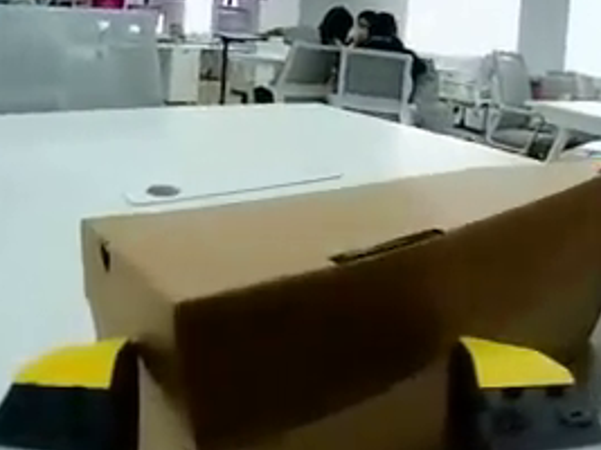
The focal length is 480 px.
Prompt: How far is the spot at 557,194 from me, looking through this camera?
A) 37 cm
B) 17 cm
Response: B

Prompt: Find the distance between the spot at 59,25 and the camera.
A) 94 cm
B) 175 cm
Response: A

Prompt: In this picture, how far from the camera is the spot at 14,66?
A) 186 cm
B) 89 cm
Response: B

